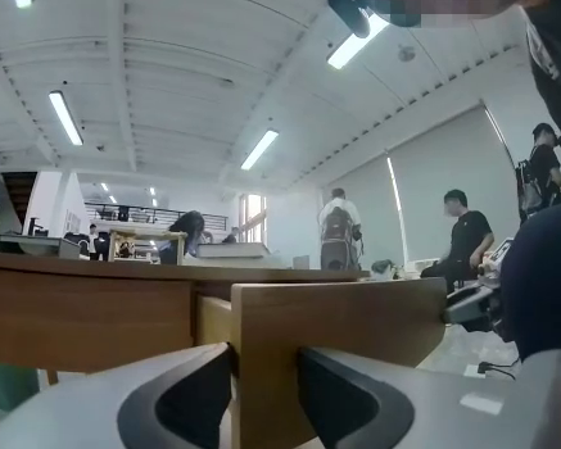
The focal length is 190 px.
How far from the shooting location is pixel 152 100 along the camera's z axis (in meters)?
2.285

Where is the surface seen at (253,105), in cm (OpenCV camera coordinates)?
(-37.3, -180.0, 273.1)

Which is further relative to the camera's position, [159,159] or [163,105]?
[159,159]

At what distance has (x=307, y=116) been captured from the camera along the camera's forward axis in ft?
9.816

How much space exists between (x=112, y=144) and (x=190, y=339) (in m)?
4.410

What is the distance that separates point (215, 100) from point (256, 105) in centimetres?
60.2

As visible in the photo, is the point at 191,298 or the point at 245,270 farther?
the point at 245,270

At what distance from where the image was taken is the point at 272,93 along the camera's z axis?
2.409 metres

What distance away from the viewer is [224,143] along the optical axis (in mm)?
3481

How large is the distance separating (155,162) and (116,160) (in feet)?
2.899

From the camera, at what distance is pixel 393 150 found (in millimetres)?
3164

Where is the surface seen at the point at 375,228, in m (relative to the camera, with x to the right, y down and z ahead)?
(1.672, 0.051, 3.285)

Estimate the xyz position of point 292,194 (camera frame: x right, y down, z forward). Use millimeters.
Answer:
(314, -820, 5280)

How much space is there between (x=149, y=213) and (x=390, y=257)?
648.9cm

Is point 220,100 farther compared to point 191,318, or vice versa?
point 220,100

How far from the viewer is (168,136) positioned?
10.114ft

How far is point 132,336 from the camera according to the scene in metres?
0.160

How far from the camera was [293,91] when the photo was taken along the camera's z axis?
8.243ft

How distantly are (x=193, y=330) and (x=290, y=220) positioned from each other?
16.503 feet

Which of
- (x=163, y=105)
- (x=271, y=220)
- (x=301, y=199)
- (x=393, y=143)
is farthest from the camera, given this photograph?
(x=271, y=220)

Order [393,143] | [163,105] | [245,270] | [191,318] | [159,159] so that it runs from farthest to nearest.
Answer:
[159,159] > [393,143] > [163,105] > [245,270] > [191,318]

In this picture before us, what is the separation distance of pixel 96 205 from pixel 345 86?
7353 mm

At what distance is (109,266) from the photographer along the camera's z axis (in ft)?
0.535
